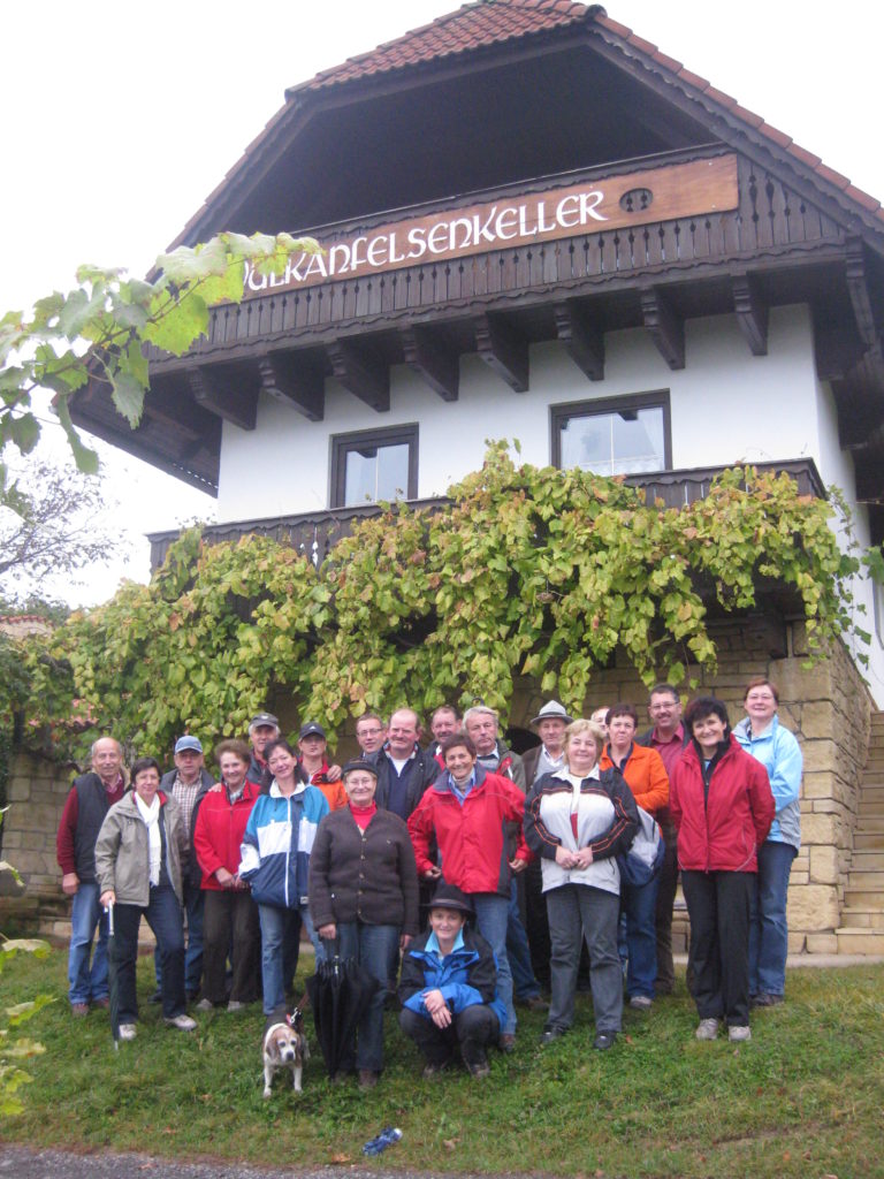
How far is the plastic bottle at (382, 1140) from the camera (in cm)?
600.2
